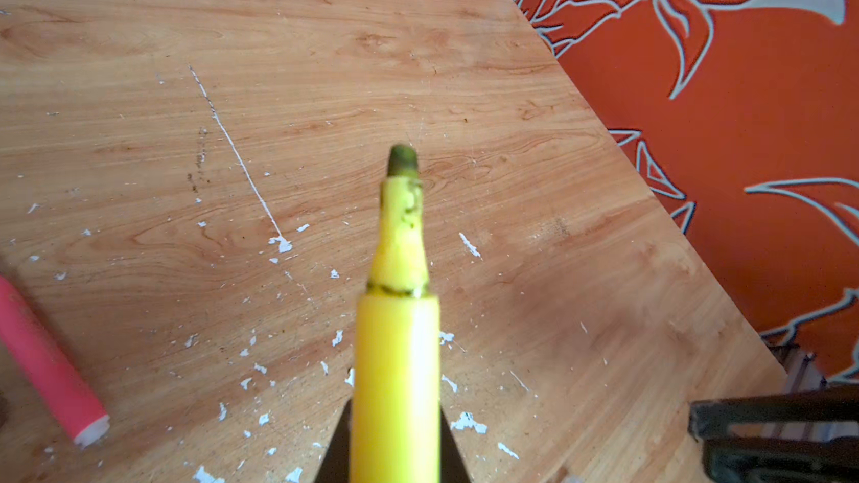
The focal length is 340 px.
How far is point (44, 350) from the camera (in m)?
0.177
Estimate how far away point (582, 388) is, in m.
0.309
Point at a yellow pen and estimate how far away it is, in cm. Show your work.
Location: (395, 403)
Edge pixels: (355, 341), (440, 341)
Size in pixels = 440 - 355 = 85 px
Real size ≈ 1.4 cm
Depth = focal length × real size / size in pixels = 340 × 1.4 / 85 = 5.6 cm
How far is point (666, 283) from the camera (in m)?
0.427
